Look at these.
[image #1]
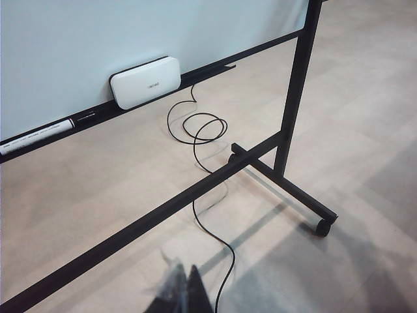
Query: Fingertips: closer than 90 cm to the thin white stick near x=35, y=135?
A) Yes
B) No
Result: A
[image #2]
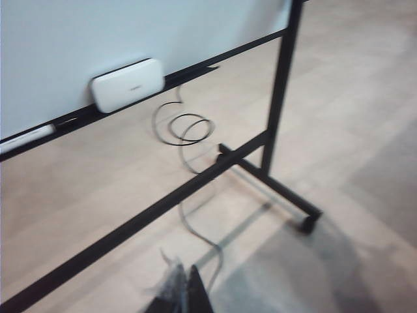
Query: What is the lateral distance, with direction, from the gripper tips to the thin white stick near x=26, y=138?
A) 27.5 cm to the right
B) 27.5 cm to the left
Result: B
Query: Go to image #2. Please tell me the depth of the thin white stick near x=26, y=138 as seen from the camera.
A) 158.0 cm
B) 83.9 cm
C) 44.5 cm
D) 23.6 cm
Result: C
